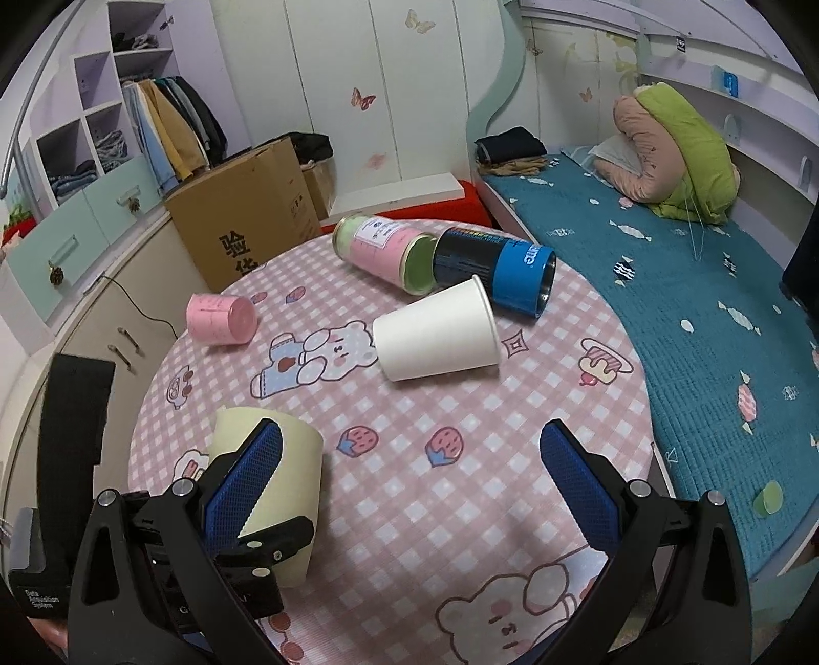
Left or right: which way does the pink paper cup at (217, 319) travel to reach the white paper cup at (448, 331) in this shot?
right
Based on the photo, is the white paper cup at (448, 331) narrow enough to grip with fingers that open to 3.6 centimeters? Yes or no?
No.
